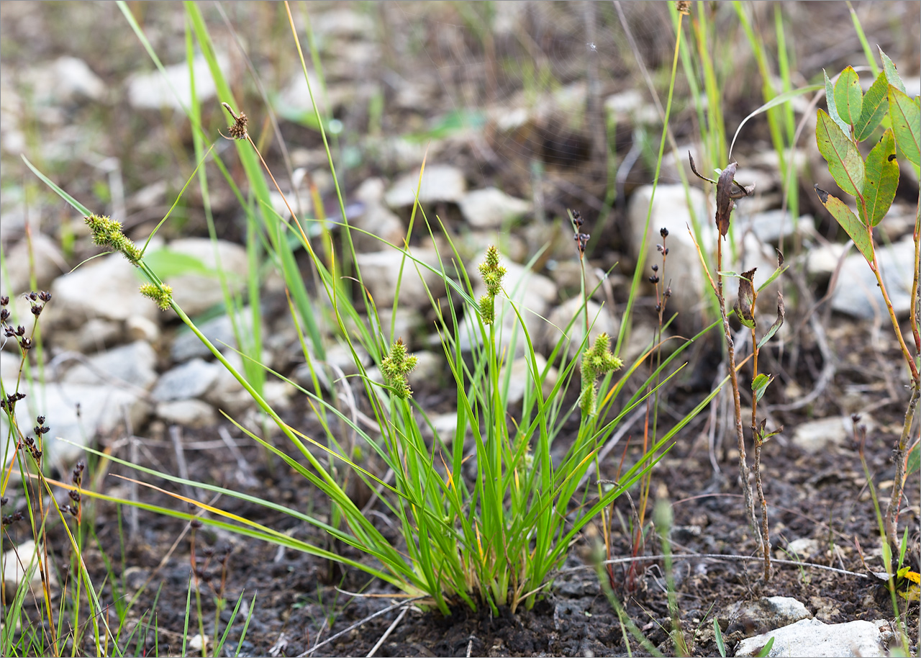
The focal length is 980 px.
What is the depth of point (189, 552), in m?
0.464
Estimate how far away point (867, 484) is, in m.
0.424
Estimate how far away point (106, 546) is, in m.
0.466
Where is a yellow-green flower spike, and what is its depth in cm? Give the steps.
Location: (398, 368)
Edges: (397, 338), (400, 398)
Apparent span = sqrt((400 - 397)^2 + (398 - 338)^2) = 60 px
Actual span ≈ 1.9 cm
Distance = focal length * actual span / apparent span = 980 * 1.9 / 60 = 31.0 cm
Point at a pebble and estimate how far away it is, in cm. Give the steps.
Location: (822, 640)
Edges: (739, 643), (894, 636)
Apparent span = sqrt((894 - 739)^2 + (643 - 636)^2) = 155 px
Actual span ≈ 5.0 cm
Distance = focal length * actual span / apparent span = 980 * 5.0 / 155 = 31.6 cm
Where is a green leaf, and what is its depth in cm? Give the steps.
Location: (881, 180)
Edges: (872, 224), (890, 128)
Apparent span = sqrt((890 - 872)^2 + (224 - 128)^2) = 98 px
Actual span ≈ 3.1 cm
Distance = focal length * actual span / apparent span = 980 * 3.1 / 98 = 31.0 cm
